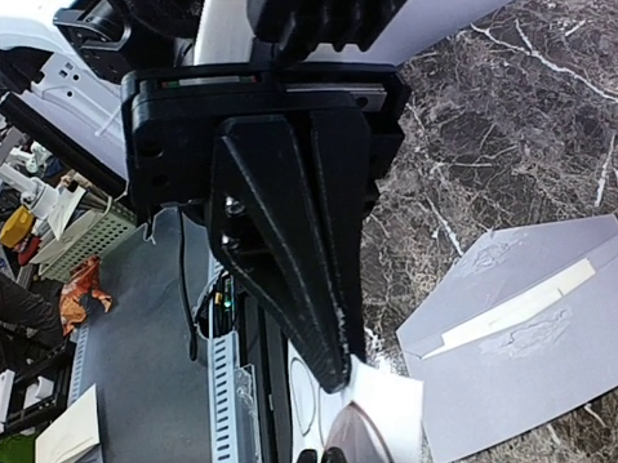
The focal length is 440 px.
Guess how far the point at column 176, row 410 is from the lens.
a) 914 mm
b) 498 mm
b
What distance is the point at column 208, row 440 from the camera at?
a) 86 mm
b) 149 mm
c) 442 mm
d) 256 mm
c
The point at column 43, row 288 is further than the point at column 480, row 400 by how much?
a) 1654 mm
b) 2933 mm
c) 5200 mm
b
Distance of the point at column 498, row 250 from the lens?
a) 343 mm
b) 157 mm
a
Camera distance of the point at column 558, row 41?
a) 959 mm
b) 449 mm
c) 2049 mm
b
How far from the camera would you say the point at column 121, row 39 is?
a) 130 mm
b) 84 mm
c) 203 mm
c
